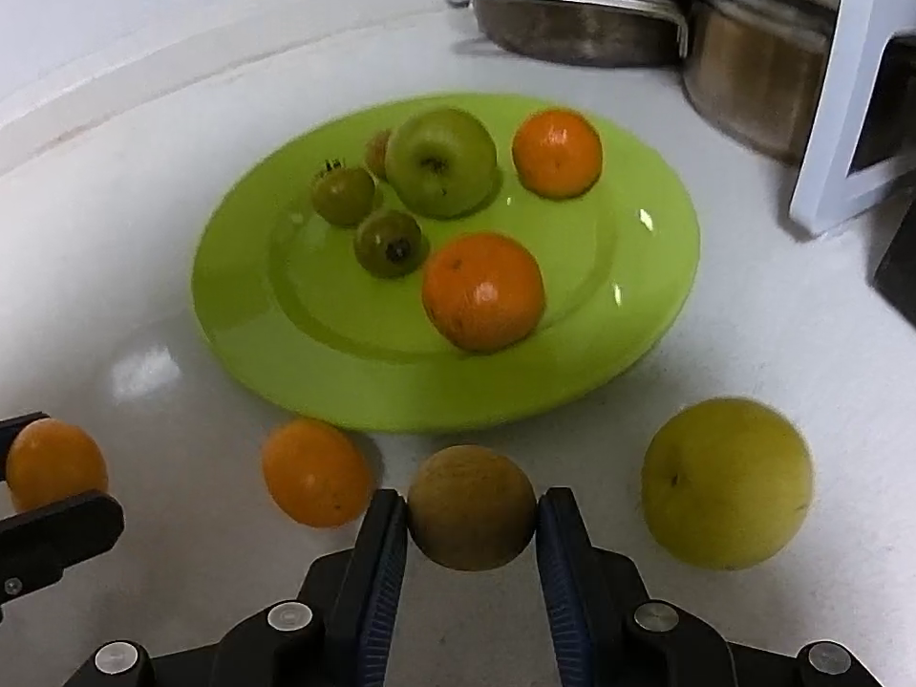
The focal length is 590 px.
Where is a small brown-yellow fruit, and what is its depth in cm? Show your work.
Position in the image: (470, 507)
Endpoints: (472, 445), (472, 572)
Span in pixels = 572 − 445 = 127 px
Actual span ≈ 2.7 cm
Distance from the camera = focal length × actual span ÷ span in pixels = 590 × 2.7 ÷ 127 = 12.5 cm
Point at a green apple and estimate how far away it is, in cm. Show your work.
Position in the image: (441, 161)
Endpoints: (385, 182), (496, 147)
Span in pixels = √((496 − 385)² + (182 − 147)²) = 116 px
Actual span ≈ 5.1 cm
Distance from the camera = focal length × actual span ÷ span in pixels = 590 × 5.1 ÷ 116 = 25.9 cm
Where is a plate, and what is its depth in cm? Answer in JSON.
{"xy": [253, 302], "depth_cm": 23.2}
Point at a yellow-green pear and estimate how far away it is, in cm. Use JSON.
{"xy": [726, 483], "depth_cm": 13.7}
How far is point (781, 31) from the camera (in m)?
0.24
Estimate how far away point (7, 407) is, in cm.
22.0
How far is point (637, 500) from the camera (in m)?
0.18
